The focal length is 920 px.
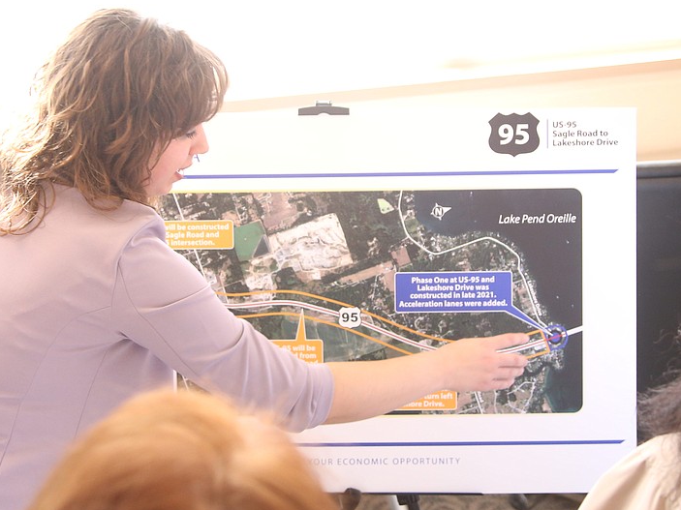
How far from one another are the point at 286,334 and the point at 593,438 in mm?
723

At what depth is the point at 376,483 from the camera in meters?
2.04

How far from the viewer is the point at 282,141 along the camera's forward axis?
2.05 metres

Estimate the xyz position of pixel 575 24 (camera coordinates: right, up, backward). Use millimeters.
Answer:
(787, 771, -3072)

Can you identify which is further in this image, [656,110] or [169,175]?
[656,110]

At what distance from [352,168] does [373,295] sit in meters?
0.29

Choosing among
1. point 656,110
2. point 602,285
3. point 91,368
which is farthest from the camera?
point 656,110

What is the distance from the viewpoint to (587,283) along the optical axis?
2.03m

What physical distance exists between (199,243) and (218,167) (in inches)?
6.8

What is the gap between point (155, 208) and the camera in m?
1.77

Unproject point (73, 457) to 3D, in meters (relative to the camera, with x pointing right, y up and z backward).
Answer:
(-0.17, -0.13, -0.59)

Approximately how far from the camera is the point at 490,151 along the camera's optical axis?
2041 millimetres

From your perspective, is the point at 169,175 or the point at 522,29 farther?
the point at 522,29

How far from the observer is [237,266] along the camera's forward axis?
2.05 m

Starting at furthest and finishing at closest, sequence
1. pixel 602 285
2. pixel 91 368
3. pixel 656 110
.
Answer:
pixel 656 110
pixel 602 285
pixel 91 368

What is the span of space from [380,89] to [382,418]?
1301 mm

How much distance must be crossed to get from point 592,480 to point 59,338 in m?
1.21

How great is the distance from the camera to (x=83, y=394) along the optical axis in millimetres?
1526

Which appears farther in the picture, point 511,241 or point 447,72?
point 447,72

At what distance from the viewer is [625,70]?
2862 mm

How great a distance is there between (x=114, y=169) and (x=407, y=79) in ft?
5.29

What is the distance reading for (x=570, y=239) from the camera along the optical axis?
2.04m

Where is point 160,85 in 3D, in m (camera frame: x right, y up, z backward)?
(-0.30, 0.29, -1.56)
